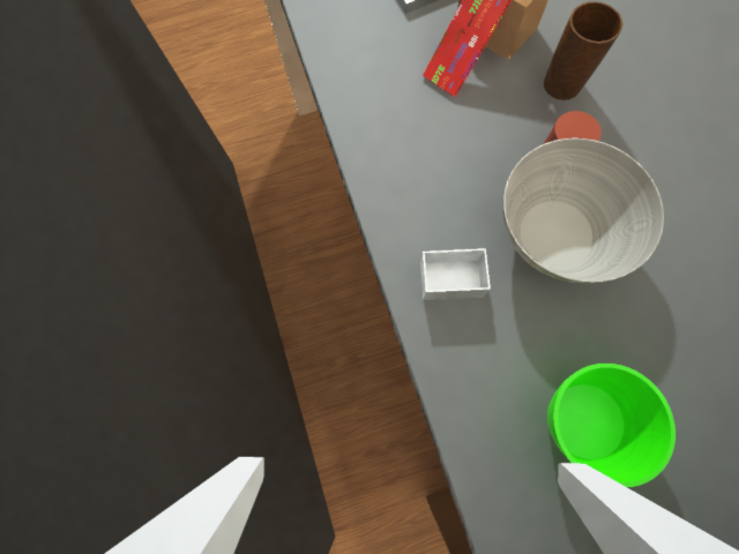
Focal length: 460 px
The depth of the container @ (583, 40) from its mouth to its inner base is 9.4 centimetres.
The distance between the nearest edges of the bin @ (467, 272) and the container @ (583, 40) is 23.6 centimetres.
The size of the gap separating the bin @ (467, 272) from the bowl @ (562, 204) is 2.6 centimetres.
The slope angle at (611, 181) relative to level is 64 deg.
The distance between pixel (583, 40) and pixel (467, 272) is 27.3 centimetres.
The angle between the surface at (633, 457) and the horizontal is 76 deg.
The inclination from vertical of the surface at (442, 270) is 90 deg.
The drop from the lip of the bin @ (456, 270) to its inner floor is 3.6 centimetres.
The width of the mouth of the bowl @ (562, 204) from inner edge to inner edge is 15.2 centimetres.
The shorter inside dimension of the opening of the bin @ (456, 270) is 4.1 centimetres.
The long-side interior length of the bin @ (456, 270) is 6.3 centimetres.
